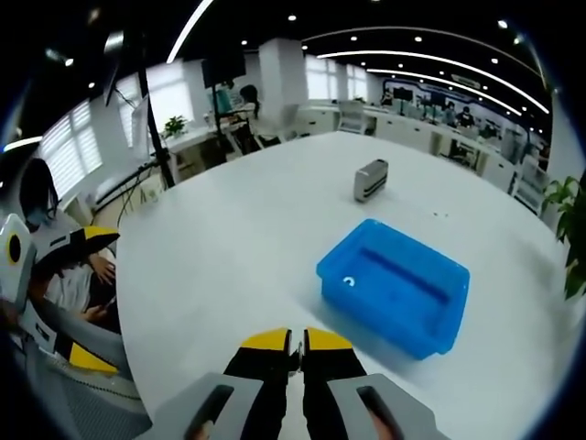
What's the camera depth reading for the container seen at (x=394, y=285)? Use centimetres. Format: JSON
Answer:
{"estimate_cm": 23}
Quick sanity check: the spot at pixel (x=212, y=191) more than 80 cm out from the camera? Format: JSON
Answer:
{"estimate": false}
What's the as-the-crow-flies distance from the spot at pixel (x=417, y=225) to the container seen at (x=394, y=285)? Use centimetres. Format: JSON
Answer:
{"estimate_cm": 16}
